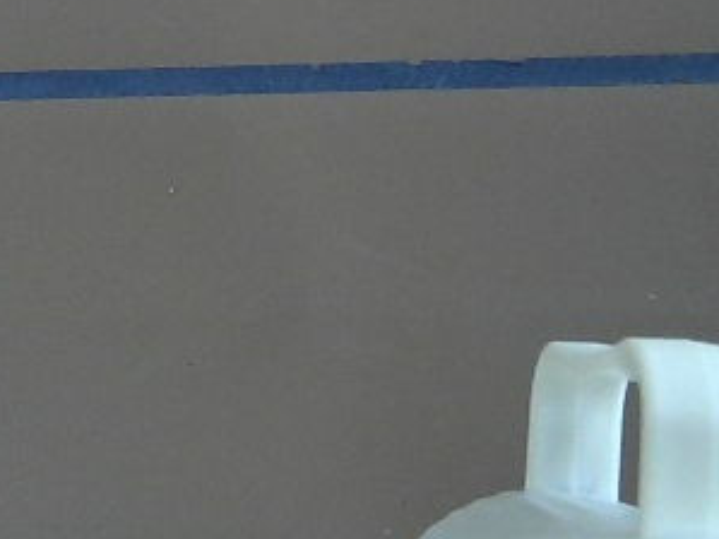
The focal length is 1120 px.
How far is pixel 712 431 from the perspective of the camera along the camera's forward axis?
183mm

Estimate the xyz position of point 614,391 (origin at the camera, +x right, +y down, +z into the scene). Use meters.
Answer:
(0.055, 0.026, 0.244)

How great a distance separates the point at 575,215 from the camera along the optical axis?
0.374 m

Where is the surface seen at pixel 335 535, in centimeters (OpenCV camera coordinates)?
(-0.8, 9.0, 38.2)

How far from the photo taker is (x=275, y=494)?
15.07 inches

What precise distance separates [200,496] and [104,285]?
8.0 cm

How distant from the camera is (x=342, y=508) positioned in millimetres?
382

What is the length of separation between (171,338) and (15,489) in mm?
77

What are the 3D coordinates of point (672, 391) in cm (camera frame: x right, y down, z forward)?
(5.1, 2.0, 18.7)

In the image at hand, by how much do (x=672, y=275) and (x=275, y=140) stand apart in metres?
0.139

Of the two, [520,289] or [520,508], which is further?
[520,289]

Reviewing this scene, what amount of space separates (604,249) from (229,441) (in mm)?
142

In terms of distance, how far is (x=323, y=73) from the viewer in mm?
375

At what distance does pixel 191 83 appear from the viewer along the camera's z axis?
0.378 meters

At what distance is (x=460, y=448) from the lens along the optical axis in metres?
0.379

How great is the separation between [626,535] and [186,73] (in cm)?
24.3

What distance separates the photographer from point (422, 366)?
378 millimetres

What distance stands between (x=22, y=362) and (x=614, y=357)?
0.738ft

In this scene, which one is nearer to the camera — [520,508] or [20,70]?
[520,508]

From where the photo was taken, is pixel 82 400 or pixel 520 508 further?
pixel 82 400

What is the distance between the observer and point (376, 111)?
37.5 cm
